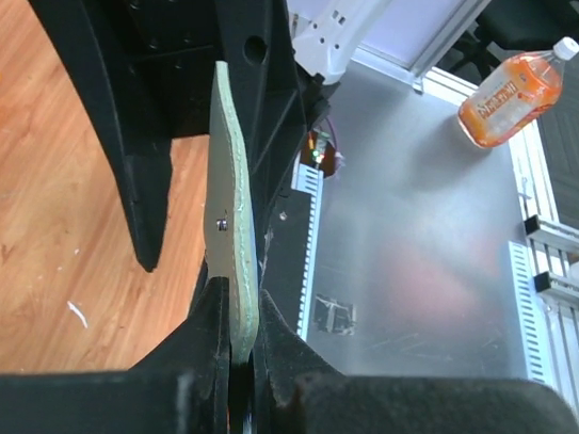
**Hey, how wide's the bottle near (519,91)?**
I'd estimate 10.4 cm.

